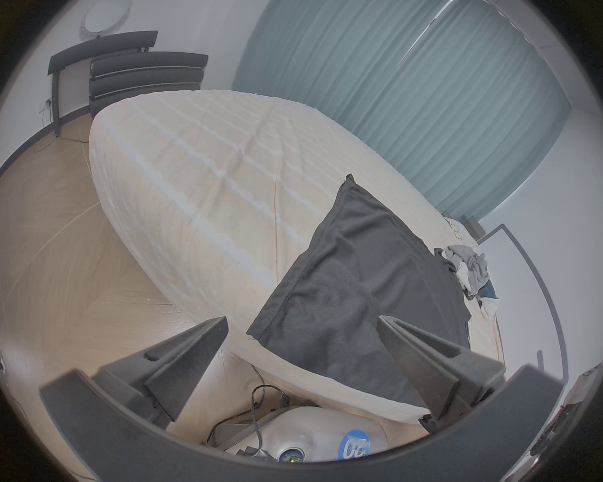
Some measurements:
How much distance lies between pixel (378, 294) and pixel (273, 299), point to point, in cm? 15.3 centimetres
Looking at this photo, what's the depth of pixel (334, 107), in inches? 51.3 inches
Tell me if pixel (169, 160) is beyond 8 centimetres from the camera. yes
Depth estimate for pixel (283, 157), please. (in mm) 319 millimetres
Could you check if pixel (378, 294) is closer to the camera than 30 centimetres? yes
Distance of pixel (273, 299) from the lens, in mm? 153 millimetres
